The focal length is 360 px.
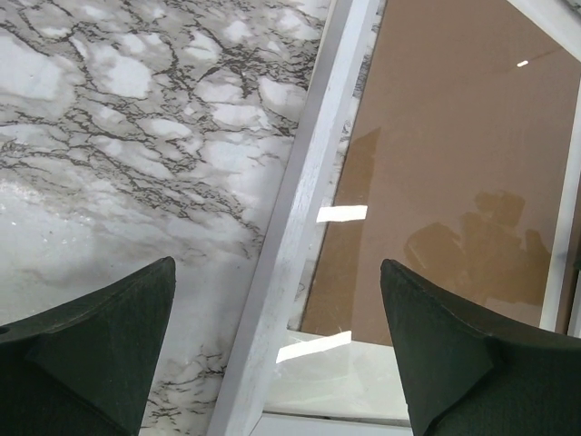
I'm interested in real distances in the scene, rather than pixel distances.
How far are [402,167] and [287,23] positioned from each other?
0.398ft

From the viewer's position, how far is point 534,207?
1.052 ft

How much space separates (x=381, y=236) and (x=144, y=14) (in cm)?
19.2

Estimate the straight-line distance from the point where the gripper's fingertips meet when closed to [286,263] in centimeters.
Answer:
5.3

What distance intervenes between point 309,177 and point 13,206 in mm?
146

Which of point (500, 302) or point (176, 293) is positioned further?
point (500, 302)

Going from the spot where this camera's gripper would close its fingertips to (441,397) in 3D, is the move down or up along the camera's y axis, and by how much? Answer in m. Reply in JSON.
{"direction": "down", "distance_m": 0.025}

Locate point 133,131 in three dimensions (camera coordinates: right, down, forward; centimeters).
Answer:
(-8.3, -4.7, 18.4)

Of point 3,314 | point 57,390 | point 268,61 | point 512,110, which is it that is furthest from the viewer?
point 512,110

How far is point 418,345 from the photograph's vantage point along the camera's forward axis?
4.14 inches

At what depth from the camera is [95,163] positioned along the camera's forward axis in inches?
6.94

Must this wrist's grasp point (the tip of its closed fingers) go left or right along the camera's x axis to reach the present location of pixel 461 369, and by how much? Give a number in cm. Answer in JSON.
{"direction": "right", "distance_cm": 4.4}

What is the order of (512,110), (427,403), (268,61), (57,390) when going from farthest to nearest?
(512,110), (268,61), (427,403), (57,390)

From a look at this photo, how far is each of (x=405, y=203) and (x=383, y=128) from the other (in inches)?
2.14

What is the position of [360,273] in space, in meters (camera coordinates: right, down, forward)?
(0.045, 0.034, 0.238)

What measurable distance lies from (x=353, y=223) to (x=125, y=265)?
137 mm

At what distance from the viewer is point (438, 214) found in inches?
10.50

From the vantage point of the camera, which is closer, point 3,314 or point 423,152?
point 3,314

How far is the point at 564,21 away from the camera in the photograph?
326 millimetres

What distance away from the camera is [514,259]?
1.016ft

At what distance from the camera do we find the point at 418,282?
0.372 ft

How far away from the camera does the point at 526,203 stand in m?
0.316

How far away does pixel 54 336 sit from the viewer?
0.074 meters

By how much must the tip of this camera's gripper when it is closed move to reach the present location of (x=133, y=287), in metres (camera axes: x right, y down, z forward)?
(-0.043, 0.001, -0.039)

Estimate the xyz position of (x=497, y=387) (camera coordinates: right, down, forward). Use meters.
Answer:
(0.038, 0.030, 0.065)

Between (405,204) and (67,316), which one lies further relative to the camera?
(405,204)

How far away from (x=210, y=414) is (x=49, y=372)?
0.493 ft
